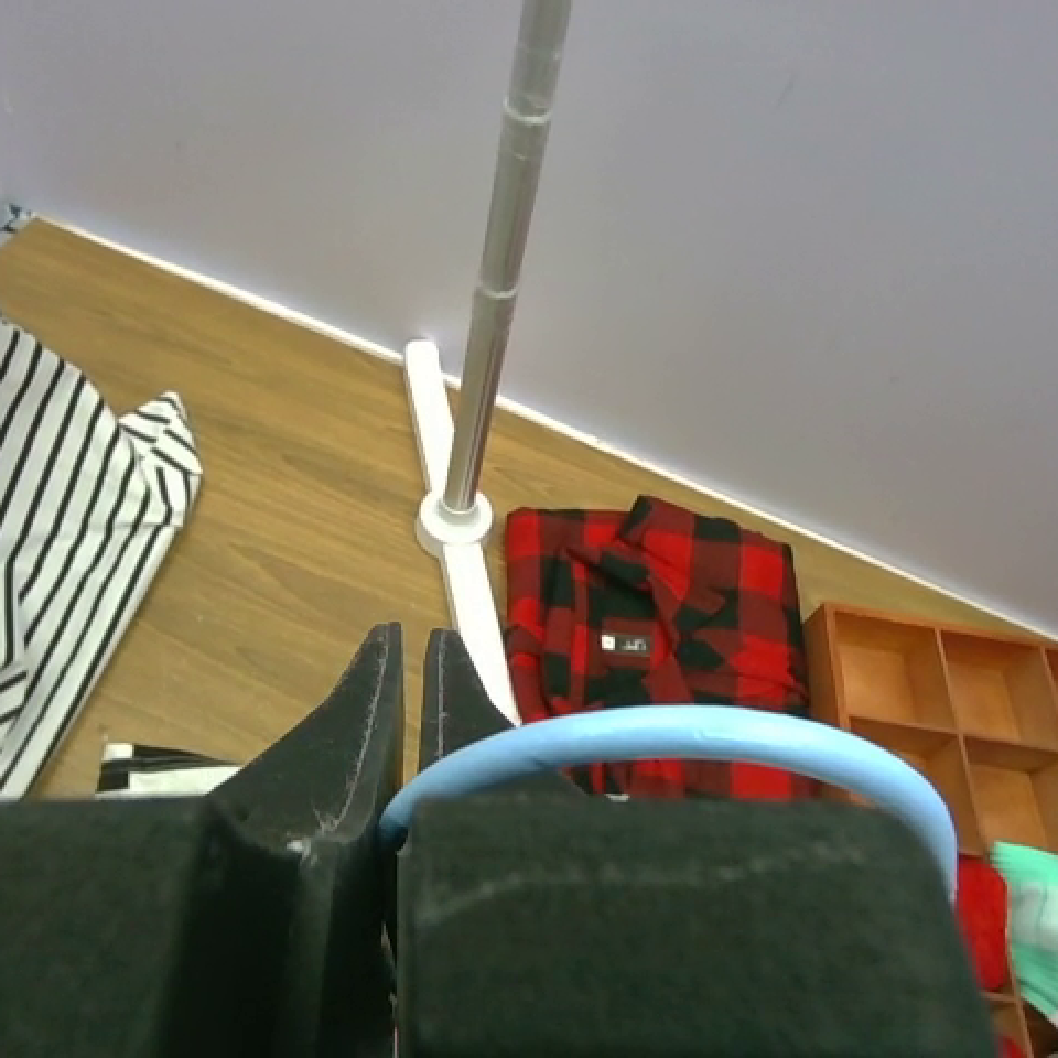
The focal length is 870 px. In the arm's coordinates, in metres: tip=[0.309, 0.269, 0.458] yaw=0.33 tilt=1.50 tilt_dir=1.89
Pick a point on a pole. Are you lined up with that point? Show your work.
Pole: at (508, 181)
Spot straight below the gripper: (356, 1004)
Gap right in the picture ≈ 0.047 m
Gap up in the picture ≈ 0.310 m
Picture right, in the arm's axes = (cos(yaw), sin(yaw)) = (cos(0.33), sin(0.33)) = (0.946, 0.324)
Picture up, in the arm's axes = (-sin(yaw), cos(yaw)) = (-0.324, 0.946)
Move = gap right * picture right + gap up * picture up = 0.047 * (0.946, 0.324) + 0.310 * (-0.324, 0.946) = (-0.056, 0.308) m
New position = tip + move = (0.309, 0.269) + (-0.056, 0.308) = (0.253, 0.577) m
Length of the move = sqrt((-0.056)^2 + 0.308^2) = 0.313 m
Lined up (within 0.02 m)? 0.313 >= 0.02, so no
